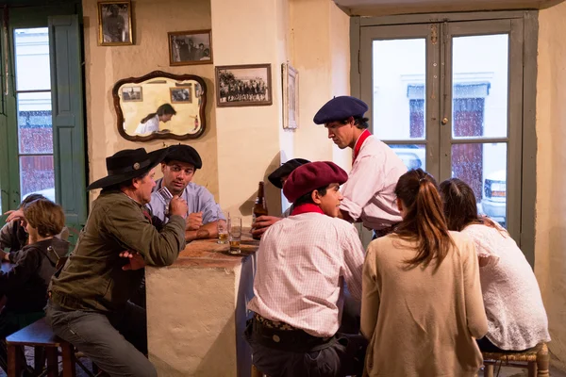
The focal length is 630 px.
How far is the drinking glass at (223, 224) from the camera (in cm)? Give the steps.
Edge pixels: (219, 208), (221, 243)
Real size: about 18.3 cm
Apparent size = sqrt((221 - 219)^2 + (243 - 208)^2) = 35 px
Distance from the camera = focal length * real size / apparent size = 630 * 18.3 / 35 = 329.4 cm
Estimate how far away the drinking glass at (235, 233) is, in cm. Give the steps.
Edge pixels: (234, 216), (234, 254)
Real size: about 17.8 cm
Apparent size = 254 - 216 = 38 px
Distance from the camera = focal length * real size / apparent size = 630 * 17.8 / 38 = 295.1 cm
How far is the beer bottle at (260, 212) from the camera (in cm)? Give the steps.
Edge pixels: (260, 181), (259, 239)
Real size: about 34.9 cm
Apparent size = sqrt((260 - 259)^2 + (239 - 181)^2) = 58 px
Distance from the camera = focal length * real size / apparent size = 630 * 34.9 / 58 = 379.1 cm
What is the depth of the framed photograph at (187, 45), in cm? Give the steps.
Edge pixels: (168, 47), (212, 47)
Real size: about 31.5 cm
Apparent size = 212 - 168 = 44 px
Distance from the camera = focal length * real size / apparent size = 630 * 31.5 / 44 = 451.0 cm
